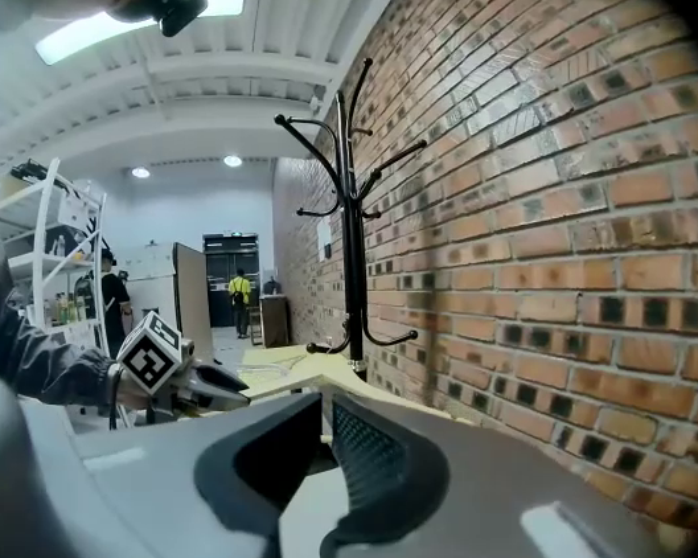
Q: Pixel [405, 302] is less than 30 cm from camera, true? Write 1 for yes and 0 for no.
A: 0
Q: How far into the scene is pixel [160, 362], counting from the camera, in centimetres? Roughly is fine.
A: Looks like 16 cm.
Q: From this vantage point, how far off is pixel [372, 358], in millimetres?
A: The depth is 864 mm.
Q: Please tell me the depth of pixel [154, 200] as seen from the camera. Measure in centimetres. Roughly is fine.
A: Approximately 326 cm.
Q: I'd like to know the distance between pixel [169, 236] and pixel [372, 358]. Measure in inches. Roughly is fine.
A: Straight line: 196 in.
